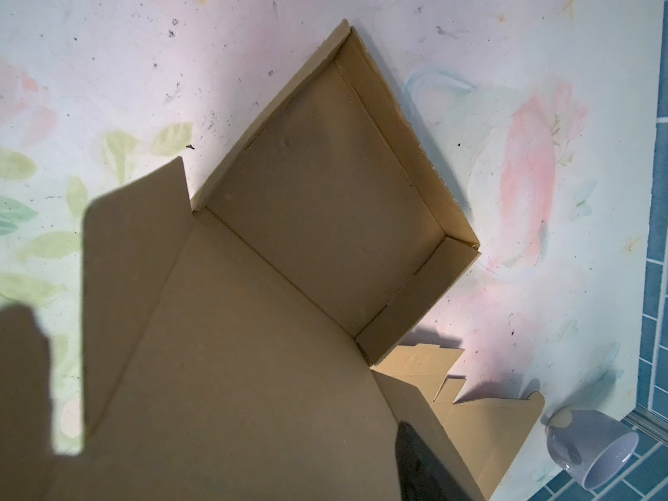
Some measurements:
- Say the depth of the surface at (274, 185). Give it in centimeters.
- About 22.3 cm.
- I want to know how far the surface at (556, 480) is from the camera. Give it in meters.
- About 0.648 m.
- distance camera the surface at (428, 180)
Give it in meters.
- About 0.249 m.
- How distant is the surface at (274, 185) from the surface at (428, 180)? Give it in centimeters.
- About 13.0 cm.
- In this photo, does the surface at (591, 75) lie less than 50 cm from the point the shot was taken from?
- Yes.
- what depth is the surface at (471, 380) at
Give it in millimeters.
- About 395 mm.
